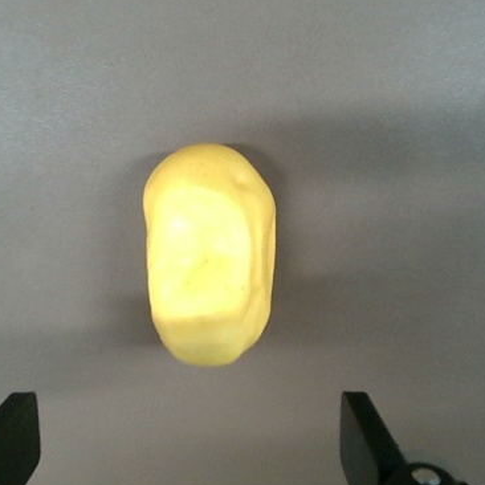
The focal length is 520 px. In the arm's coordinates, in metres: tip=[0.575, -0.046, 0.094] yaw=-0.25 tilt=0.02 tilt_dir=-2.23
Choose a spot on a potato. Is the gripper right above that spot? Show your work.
Potato: at (207, 253)
Spot straight below the gripper: (199, 367)
Offset right in the picture ≈ 0.005 m
Offset up in the picture ≈ 0.049 m
Picture right, in the arm's axes = (cos(yaw), sin(yaw)) = (cos(-0.25), sin(-0.25)) = (0.969, -0.247)
Picture up, in the arm's axes = (-sin(yaw), cos(yaw)) = (0.247, 0.969)
Move = offset right × picture right + offset up × picture up = 0.005 × (0.969, -0.247) + 0.049 × (0.247, 0.969) = (0.017, 0.046) m
Goal = tip + move = (0.575, -0.046) + (0.017, 0.046) = (0.592, 0.000) m
Length of the move = √(0.017² + 0.046²) = 0.049 m
Lined up (within 0.02 m)? 0.049 ≥ 0.02, so no
